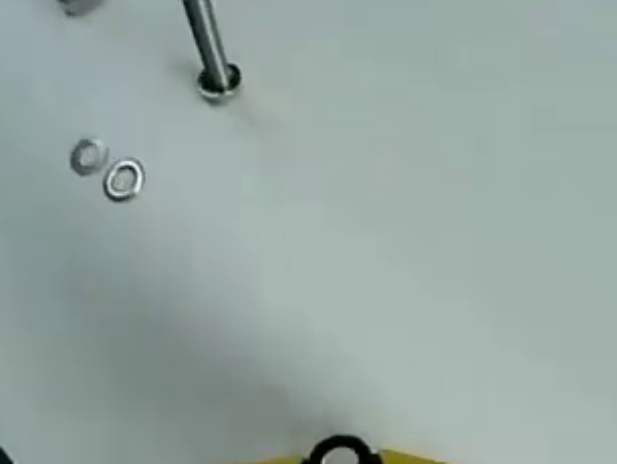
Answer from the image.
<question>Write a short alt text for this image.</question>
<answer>Small pieces of metal hardware scattered on a pale surface.</answer>
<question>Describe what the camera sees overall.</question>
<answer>A few small metal parts lie on a plain, pale grey surface, all toward the upper left. They include two small ring-like pieces side by side and a metal rod with a wider end that runs out of the top of the frame. Part of a black and yellow object shows at the bottom edge.</answer>
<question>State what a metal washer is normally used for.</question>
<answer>Spreading the load under a bolt or nut</answer>
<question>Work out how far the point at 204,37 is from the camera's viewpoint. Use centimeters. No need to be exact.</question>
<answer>15cm, roughly.</answer>
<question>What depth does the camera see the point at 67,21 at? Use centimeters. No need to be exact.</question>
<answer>Looks like 21cm.</answer>
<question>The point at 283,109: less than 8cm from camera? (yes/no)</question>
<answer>no</answer>
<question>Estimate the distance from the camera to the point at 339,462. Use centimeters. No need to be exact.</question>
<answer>Maybe 13cm.</answer>
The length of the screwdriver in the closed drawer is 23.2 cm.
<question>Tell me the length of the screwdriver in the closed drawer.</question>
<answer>23.2 cm</answer>
